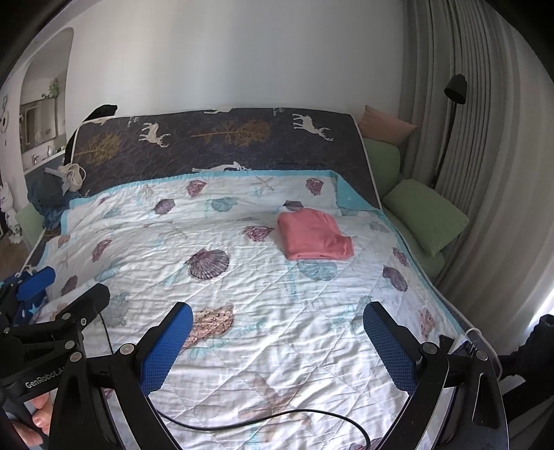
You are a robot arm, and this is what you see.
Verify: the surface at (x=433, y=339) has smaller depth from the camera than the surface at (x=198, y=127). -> Yep
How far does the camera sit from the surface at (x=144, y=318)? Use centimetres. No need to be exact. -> 31
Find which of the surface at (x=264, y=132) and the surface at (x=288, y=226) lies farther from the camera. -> surface at (x=264, y=132)
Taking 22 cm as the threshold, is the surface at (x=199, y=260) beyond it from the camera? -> Yep
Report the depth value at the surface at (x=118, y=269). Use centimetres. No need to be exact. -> 41
